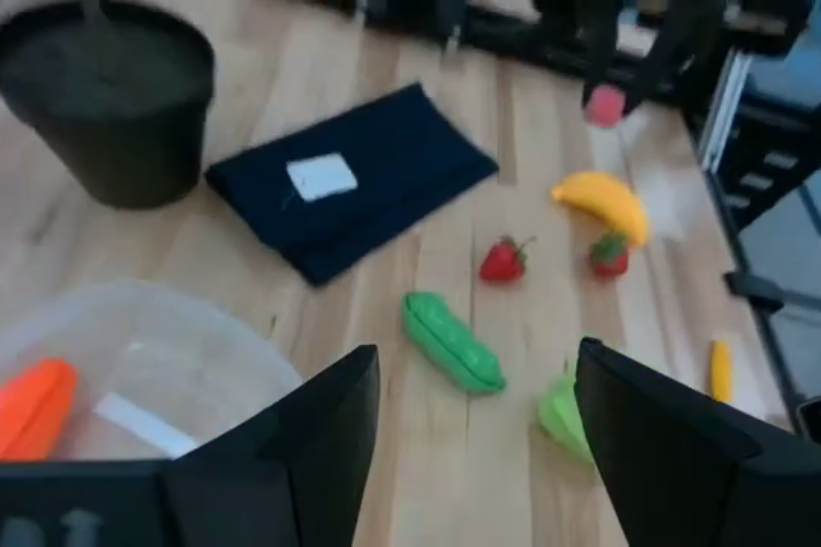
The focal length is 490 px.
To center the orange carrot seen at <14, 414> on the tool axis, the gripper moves 20.7 centimeters left and 8.4 centimeters down.
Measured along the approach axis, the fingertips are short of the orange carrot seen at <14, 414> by 9.8 centimeters.
